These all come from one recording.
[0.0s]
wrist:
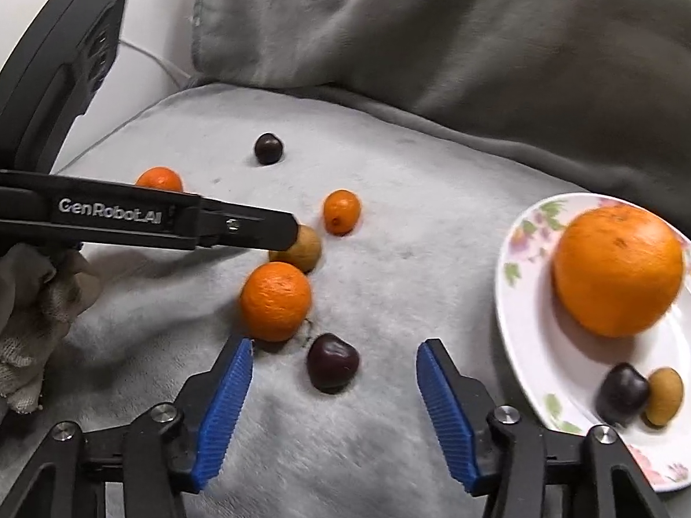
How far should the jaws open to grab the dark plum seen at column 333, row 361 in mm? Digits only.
22
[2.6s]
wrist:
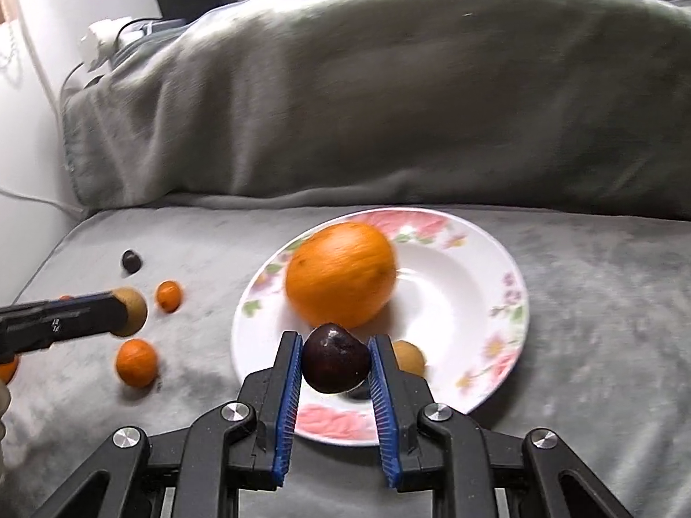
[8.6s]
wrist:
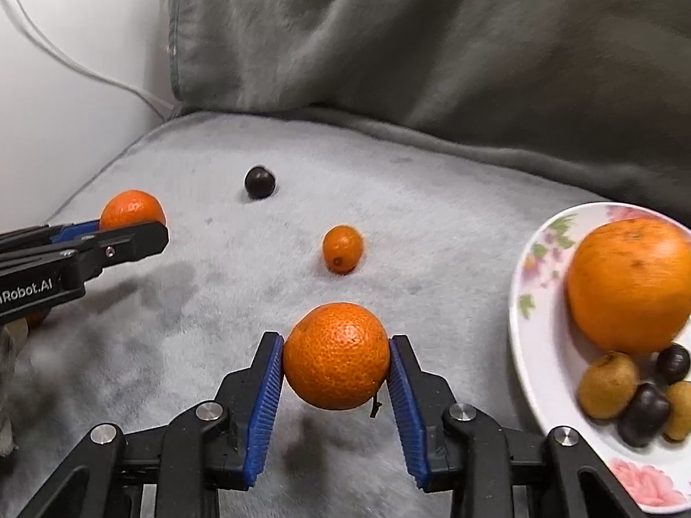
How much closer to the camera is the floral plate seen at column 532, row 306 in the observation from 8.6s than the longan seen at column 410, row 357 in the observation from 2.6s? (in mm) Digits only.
35
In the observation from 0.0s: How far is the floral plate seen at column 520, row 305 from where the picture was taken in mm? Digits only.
143
